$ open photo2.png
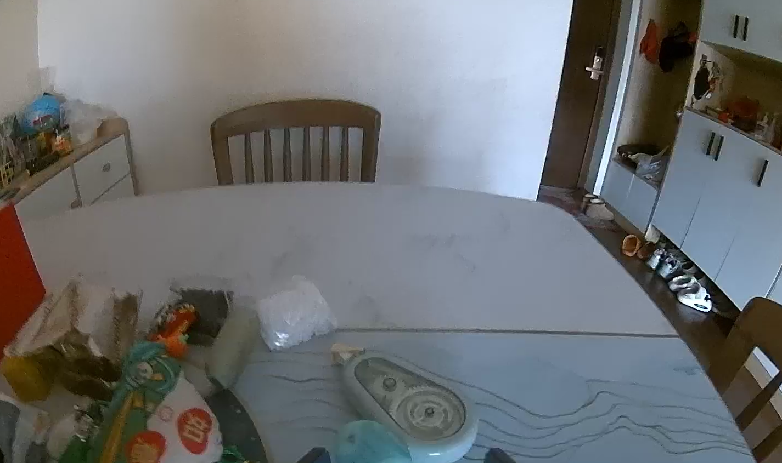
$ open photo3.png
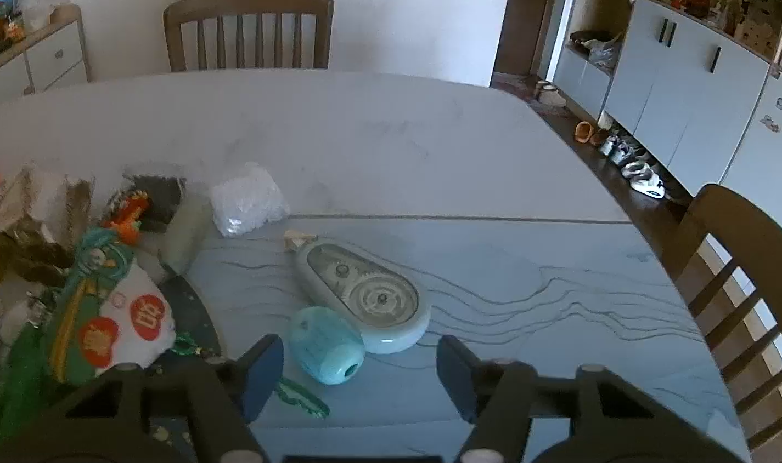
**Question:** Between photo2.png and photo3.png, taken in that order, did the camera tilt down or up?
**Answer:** down

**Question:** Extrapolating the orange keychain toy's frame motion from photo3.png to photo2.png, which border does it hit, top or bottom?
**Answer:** bottom

